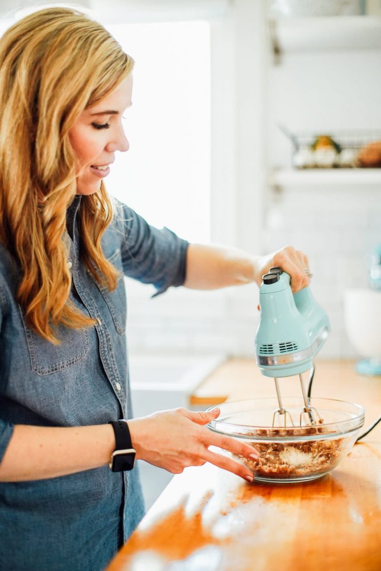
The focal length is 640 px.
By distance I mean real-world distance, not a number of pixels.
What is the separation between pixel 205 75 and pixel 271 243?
0.74m

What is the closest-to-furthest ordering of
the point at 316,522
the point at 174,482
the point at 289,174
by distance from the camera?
the point at 316,522
the point at 174,482
the point at 289,174

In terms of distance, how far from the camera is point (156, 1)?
2.51m

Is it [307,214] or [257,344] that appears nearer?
[257,344]

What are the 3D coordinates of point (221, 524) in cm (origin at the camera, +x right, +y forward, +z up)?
(5, 95, -36)

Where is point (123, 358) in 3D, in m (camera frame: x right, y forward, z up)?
(-0.14, 1.37, -0.16)

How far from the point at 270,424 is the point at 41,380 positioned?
48cm

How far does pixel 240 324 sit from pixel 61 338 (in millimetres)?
1474

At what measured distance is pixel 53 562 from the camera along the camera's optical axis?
118cm

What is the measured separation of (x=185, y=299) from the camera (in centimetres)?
266

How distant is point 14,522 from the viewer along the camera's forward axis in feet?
3.82

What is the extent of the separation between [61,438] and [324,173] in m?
1.52

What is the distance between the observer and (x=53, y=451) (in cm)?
101

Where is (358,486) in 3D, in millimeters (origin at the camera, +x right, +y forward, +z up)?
(292, 1110, -348)

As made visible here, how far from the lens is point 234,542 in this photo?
89cm

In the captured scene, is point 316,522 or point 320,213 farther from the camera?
point 320,213

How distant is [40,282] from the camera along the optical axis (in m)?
1.13

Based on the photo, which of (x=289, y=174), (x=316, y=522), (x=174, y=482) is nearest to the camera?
(x=316, y=522)

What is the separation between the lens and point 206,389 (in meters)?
2.03

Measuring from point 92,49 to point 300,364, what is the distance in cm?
66

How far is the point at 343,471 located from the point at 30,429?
1.89 feet

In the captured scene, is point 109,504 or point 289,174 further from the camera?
point 289,174

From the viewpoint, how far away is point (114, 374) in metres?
1.28
